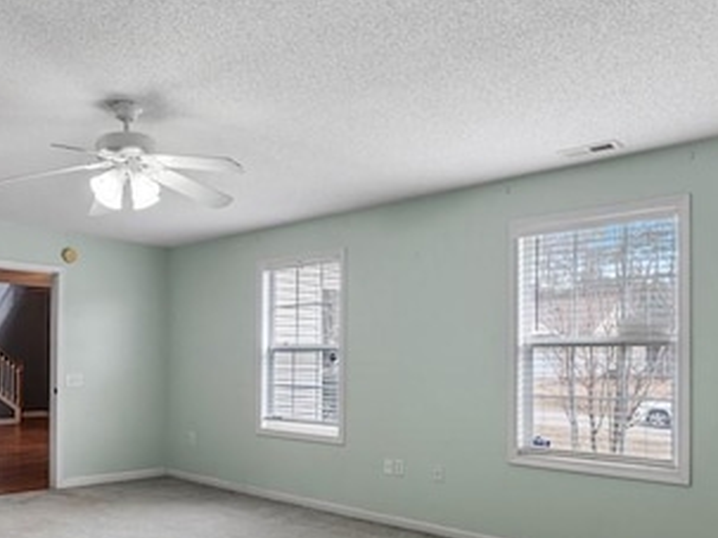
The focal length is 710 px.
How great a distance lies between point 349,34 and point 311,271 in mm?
3542

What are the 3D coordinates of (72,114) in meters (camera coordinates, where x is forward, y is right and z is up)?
(3.48, -1.44, 0.77)

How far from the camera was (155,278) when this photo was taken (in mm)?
7233

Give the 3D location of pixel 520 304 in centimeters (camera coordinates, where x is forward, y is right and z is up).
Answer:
(501, 101, -26)

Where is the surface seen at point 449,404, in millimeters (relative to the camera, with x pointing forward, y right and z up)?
(5187, 603, -972)

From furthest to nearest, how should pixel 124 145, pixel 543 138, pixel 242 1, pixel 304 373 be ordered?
pixel 304 373, pixel 543 138, pixel 124 145, pixel 242 1

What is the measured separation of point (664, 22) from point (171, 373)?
554 centimetres

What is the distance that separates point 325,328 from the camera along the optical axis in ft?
20.0

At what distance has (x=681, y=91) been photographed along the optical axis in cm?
365

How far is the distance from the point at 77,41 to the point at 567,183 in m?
3.20

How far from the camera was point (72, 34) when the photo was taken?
266cm

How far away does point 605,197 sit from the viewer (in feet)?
15.5

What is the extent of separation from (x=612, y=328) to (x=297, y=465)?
275 centimetres

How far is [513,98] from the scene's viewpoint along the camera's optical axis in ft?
11.9

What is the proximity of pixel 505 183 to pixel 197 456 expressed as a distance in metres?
3.87

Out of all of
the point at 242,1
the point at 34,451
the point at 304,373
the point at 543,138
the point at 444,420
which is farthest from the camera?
the point at 34,451

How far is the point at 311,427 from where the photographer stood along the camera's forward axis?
607 centimetres

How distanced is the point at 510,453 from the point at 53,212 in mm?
3943

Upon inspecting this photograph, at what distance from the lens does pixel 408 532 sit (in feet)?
16.9

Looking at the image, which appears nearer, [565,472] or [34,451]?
[565,472]

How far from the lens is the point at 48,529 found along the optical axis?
4.57m

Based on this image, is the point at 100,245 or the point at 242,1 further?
the point at 100,245

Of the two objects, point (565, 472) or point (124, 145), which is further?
point (565, 472)
